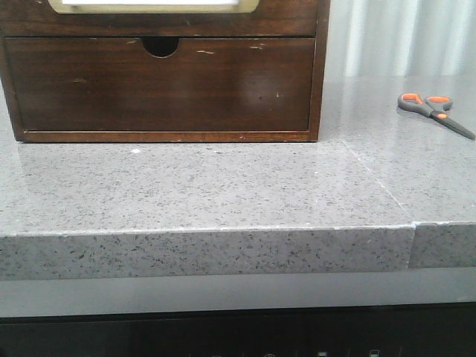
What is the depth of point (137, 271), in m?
0.268
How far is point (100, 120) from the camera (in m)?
0.411
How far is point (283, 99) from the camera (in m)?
0.401
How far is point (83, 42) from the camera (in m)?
0.381
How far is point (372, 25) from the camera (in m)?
0.914
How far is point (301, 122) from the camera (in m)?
0.410
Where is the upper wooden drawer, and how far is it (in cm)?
(132, 18), 37.1 cm
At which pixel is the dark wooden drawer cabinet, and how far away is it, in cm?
(98, 71), 39.2 cm
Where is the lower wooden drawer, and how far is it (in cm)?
(59, 84), 39.7 cm
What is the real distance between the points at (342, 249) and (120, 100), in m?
0.282
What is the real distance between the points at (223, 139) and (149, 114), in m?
0.087
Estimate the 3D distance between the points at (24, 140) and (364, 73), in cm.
81.8
